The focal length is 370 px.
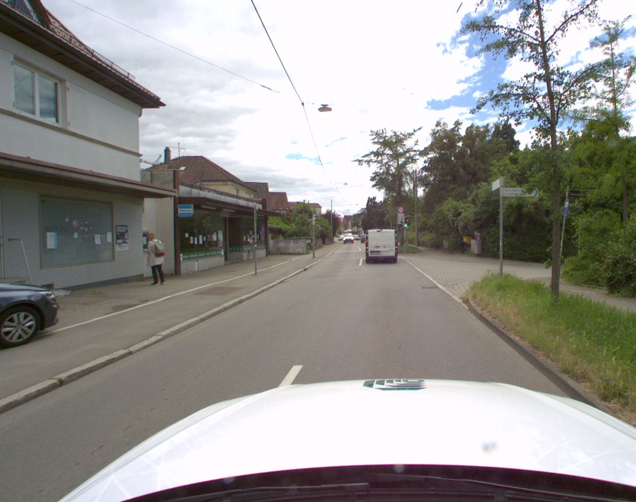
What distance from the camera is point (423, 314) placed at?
7.37 m

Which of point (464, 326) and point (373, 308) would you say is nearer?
point (464, 326)

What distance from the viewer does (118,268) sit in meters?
13.9

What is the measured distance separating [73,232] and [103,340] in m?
6.25

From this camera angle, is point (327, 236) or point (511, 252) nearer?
point (511, 252)

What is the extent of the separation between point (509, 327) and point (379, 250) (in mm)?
15316

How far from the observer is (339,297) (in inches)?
400

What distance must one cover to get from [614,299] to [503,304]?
3.82m

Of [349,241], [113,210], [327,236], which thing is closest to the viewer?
[113,210]

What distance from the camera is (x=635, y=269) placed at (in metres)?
7.97

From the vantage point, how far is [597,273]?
9.44 meters

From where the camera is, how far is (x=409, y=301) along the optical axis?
8791 mm

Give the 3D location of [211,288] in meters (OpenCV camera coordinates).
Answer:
(-3.21, 1.16, 12.85)

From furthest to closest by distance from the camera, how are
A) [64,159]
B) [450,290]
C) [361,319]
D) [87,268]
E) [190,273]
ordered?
[190,273]
[87,268]
[64,159]
[450,290]
[361,319]

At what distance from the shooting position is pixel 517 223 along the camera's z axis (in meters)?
22.0

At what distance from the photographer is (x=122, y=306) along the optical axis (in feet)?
34.1

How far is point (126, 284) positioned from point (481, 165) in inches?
1166

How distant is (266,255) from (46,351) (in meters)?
23.6

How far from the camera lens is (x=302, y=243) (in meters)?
33.3

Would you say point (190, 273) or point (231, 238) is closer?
point (190, 273)

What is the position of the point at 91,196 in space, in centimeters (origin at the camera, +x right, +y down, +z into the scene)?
(-656, -163, 1271)

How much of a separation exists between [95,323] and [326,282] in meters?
7.14

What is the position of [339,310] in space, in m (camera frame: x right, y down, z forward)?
(0.55, 1.29, 8.33)
